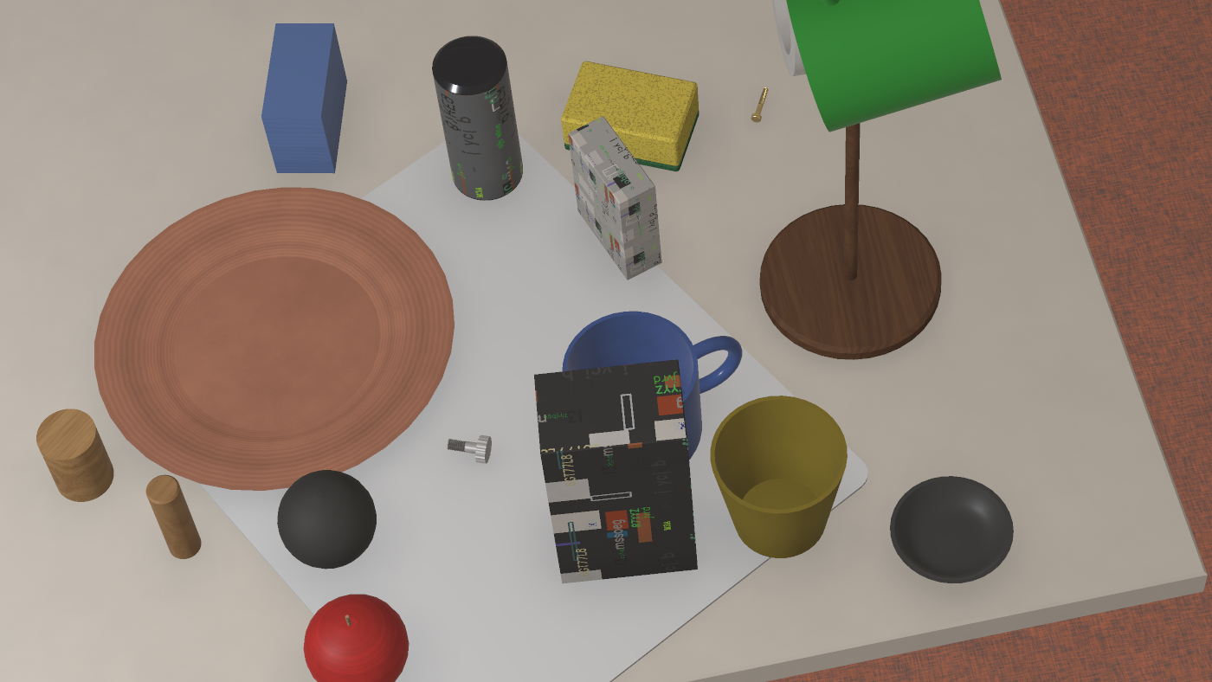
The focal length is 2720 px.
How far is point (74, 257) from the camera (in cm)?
201.6
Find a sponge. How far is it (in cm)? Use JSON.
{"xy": [635, 111], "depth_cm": 200.8}
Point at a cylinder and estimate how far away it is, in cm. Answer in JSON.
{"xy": [75, 455], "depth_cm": 185.3}
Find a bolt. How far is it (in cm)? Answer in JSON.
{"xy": [757, 114], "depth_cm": 203.7}
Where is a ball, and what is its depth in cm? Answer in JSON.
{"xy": [326, 519], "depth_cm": 180.5}
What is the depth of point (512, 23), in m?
2.111
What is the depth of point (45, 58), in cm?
212.3
